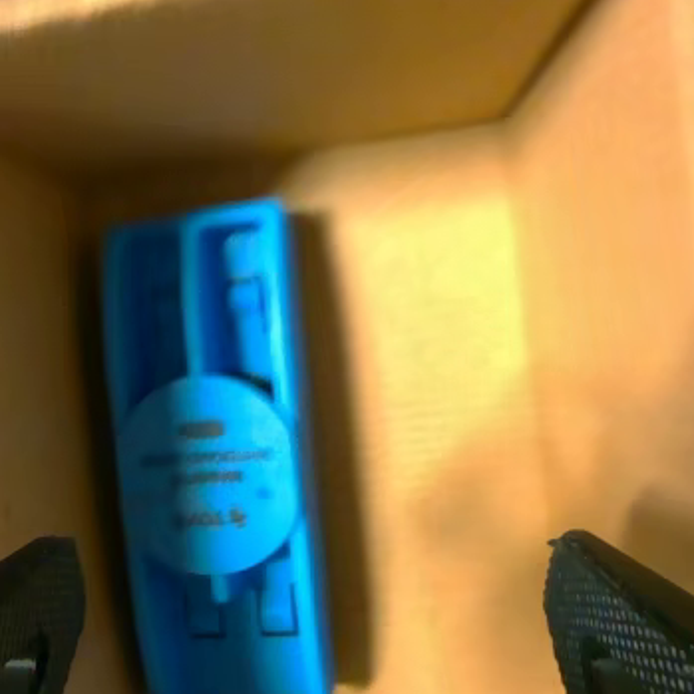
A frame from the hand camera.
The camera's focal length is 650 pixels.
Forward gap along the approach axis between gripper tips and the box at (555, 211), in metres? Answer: 0.08 m
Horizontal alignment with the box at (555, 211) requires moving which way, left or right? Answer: right
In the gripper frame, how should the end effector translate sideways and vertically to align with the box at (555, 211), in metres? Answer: right 0.06 m, then up 0.04 m
